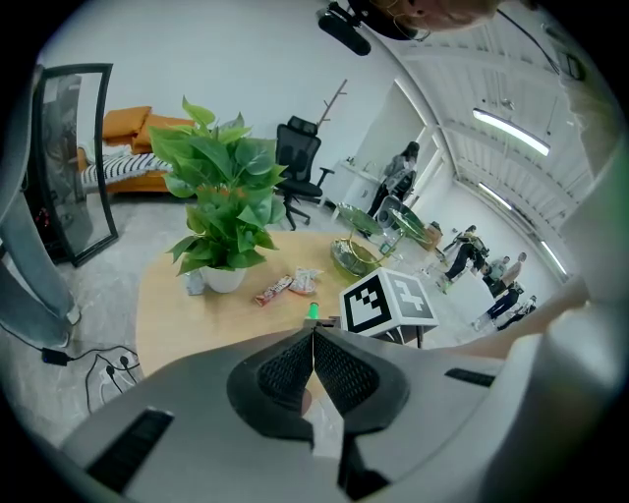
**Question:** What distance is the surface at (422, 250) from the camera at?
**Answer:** 3.43 m

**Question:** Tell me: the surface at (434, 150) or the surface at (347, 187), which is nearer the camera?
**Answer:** the surface at (347, 187)

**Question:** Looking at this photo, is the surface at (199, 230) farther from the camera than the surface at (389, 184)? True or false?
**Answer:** false

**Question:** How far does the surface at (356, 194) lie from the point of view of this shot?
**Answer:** 2.07 m

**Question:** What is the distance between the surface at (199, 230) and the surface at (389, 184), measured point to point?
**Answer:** 2.24 m

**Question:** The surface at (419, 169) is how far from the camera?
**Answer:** 2.96 m

